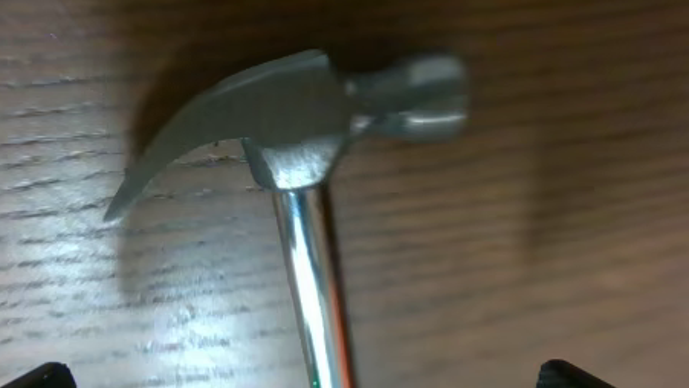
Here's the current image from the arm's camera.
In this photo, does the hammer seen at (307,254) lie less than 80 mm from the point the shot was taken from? no
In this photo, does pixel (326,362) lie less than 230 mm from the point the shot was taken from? yes
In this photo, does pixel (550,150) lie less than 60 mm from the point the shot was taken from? no
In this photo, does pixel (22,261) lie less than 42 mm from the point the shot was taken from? no
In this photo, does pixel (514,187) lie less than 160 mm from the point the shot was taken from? yes
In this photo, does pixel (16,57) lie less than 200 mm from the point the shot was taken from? yes
